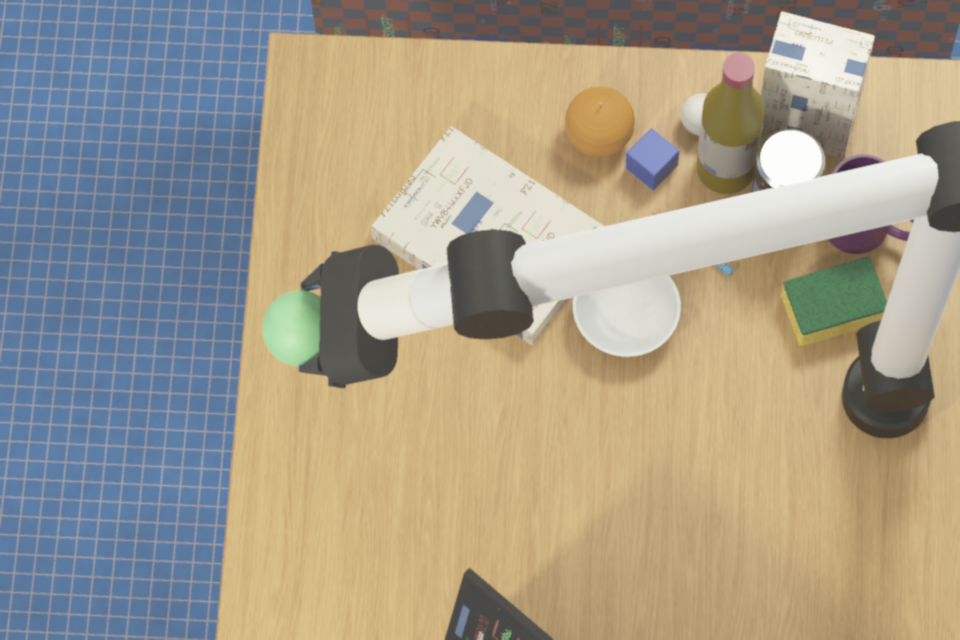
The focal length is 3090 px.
The photo places the cube @ (652, 159) at a depth of 308 cm.
The photo places the ball @ (293, 327) at a depth of 268 cm.
The photo places the box @ (815, 81) at a depth of 298 cm.
The photo places the bowl @ (629, 316) at a depth of 306 cm.
The photo places pixel (160, 261) at a depth of 391 cm.
The photo places pixel (323, 321) at a depth of 265 cm.
